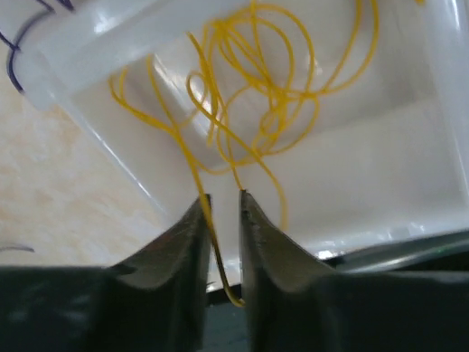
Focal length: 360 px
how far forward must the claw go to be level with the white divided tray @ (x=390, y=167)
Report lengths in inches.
Roughly 0.7 inches
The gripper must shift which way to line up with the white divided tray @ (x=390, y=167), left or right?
Right
